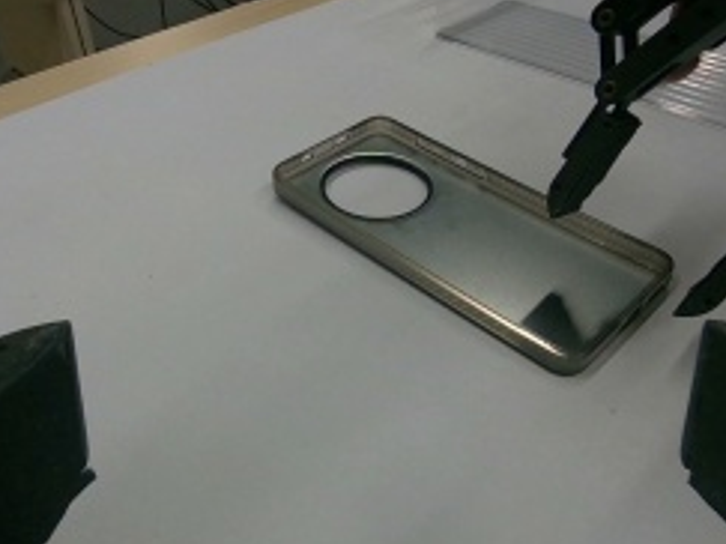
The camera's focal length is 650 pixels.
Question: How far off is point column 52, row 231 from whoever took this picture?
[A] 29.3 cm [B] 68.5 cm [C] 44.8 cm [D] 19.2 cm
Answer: A

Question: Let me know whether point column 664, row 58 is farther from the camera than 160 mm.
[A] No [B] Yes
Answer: B

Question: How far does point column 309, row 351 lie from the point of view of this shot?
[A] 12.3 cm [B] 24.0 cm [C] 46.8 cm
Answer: B

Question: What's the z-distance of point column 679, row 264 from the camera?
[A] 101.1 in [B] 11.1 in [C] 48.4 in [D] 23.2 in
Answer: B

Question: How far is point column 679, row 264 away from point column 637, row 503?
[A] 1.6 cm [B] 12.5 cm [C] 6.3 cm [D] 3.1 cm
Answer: B

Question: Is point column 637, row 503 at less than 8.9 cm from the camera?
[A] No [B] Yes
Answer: A

